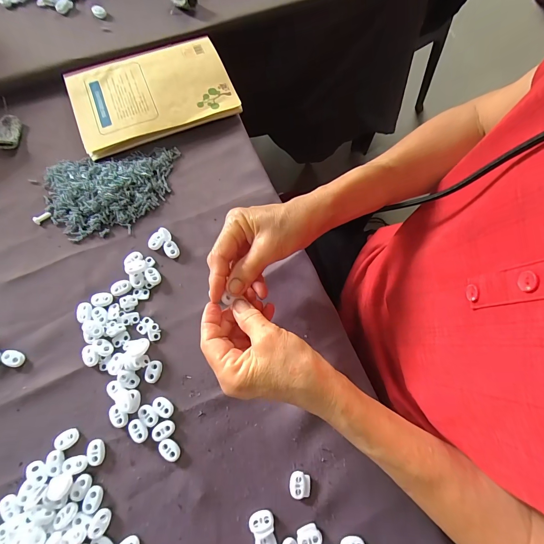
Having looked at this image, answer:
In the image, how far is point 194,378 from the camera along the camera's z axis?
1.051 ft

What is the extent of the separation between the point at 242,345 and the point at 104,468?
0.185 meters

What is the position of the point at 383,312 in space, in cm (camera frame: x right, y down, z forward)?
(12.4, 4.6, 33.8)

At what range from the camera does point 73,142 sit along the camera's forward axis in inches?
15.72

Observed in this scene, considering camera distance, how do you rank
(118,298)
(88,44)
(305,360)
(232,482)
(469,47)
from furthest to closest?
(469,47), (88,44), (118,298), (232,482), (305,360)

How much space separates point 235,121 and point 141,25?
212mm

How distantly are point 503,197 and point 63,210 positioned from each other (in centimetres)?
44.4

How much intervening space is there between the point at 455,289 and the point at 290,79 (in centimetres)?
54.6

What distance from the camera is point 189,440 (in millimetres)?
304

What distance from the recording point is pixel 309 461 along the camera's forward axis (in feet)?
0.980

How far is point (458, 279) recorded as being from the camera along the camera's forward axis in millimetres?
243

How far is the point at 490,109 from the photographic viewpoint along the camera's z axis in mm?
292

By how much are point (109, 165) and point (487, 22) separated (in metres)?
1.938

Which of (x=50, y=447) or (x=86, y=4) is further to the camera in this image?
(x=86, y=4)

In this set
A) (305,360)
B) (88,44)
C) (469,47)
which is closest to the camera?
(305,360)

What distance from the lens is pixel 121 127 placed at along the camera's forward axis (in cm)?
39.2

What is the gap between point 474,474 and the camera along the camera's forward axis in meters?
0.226

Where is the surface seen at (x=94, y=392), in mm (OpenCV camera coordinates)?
(-183, 124, 314)

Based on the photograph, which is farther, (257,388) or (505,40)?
(505,40)

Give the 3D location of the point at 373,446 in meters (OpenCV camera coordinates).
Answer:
(0.073, 0.127, 0.220)

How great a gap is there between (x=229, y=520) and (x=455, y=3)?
3.517 ft

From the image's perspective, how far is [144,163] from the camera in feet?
1.268

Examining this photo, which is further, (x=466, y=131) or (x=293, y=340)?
(x=466, y=131)
